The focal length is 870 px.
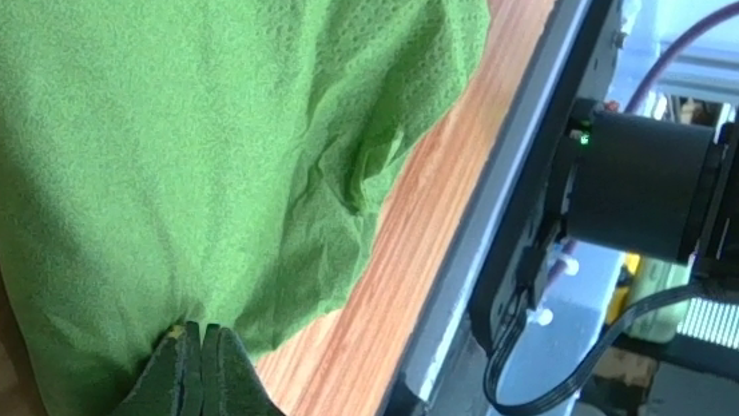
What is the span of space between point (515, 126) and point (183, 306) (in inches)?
10.24

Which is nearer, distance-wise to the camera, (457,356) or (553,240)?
(457,356)

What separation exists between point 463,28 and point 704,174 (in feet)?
0.829

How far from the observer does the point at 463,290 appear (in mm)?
359

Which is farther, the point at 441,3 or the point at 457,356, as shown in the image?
the point at 457,356

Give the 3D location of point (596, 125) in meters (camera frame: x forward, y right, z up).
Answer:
(0.419, 0.100, 0.037)

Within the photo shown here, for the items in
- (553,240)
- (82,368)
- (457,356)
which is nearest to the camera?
(82,368)

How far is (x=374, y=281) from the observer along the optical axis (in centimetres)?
25.8

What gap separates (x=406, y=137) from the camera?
0.573ft

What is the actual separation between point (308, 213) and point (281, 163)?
0.68 inches

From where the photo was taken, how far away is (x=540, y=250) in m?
0.407

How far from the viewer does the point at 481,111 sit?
1.057 feet

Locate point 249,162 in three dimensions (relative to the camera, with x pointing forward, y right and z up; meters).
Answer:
(0.146, -0.021, 0.008)

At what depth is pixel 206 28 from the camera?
0.127m

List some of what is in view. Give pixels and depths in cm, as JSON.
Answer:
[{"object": "paper", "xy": [157, 141], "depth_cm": 12.2}, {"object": "green roll", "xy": [179, 48], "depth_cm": 12.2}]

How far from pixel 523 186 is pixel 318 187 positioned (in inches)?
9.40

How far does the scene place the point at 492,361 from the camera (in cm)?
38.9

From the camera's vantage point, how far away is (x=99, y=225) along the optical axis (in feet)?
0.364
